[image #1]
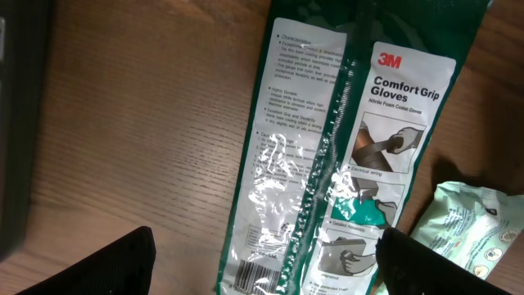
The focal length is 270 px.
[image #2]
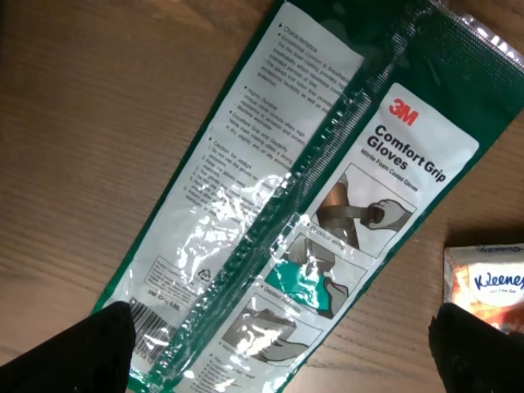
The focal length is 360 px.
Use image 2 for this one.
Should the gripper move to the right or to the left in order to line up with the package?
right

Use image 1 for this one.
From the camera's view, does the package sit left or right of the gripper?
right

